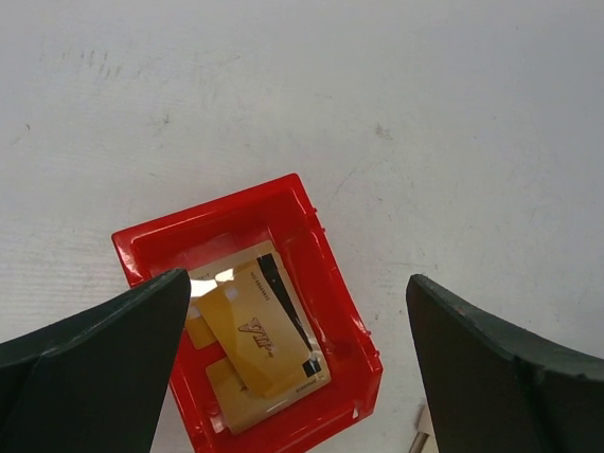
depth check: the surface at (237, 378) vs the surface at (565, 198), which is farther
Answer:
surface at (565, 198)
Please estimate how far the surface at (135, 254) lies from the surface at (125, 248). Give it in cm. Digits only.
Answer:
0.6
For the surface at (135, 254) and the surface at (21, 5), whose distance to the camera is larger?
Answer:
surface at (21, 5)
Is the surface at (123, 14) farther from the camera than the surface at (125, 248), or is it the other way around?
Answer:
surface at (123, 14)
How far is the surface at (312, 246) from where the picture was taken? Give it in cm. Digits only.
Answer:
27.0
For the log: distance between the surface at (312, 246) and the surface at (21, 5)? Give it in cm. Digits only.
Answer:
28.9
